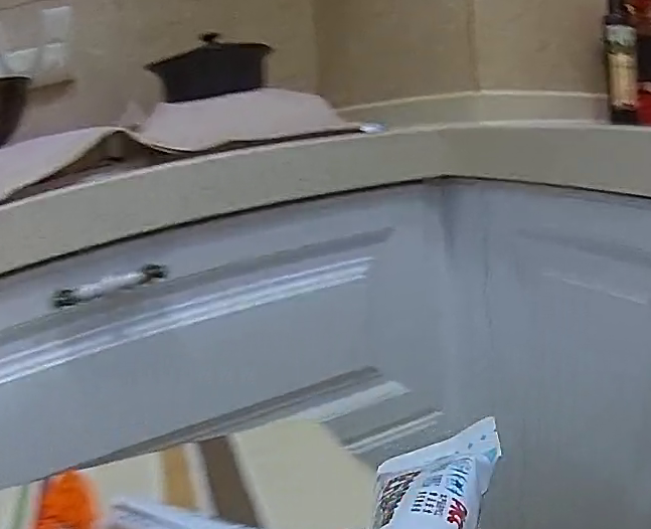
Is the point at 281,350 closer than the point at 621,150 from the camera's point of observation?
No

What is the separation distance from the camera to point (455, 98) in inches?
34.85

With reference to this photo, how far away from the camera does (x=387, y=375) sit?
78.6cm

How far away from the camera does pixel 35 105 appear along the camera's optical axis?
104.3 cm

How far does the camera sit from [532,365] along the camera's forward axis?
27.41 inches

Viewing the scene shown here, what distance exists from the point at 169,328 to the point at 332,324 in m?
0.197

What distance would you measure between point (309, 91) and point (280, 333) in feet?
2.435

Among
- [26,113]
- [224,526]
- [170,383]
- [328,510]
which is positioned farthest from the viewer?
[26,113]

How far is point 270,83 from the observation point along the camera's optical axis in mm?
1253

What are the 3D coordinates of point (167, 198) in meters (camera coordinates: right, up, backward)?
(-0.157, 0.069, -0.605)

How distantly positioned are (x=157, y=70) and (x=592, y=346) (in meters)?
0.719

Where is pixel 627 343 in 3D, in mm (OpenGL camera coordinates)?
(294, -69, -554)

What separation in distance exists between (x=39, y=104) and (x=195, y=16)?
340 mm

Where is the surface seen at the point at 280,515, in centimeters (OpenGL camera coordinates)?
(-3.2, -15.8, -37.4)

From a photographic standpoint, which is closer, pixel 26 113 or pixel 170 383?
pixel 170 383

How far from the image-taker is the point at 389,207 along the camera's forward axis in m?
0.744

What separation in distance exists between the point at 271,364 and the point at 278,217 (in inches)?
6.59

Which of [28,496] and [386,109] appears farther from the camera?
[386,109]

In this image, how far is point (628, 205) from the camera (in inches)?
20.79

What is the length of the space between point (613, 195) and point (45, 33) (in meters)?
0.931

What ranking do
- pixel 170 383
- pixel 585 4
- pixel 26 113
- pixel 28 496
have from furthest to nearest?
pixel 26 113 → pixel 585 4 → pixel 170 383 → pixel 28 496

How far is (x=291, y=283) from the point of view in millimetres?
703

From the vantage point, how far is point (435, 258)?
789 mm
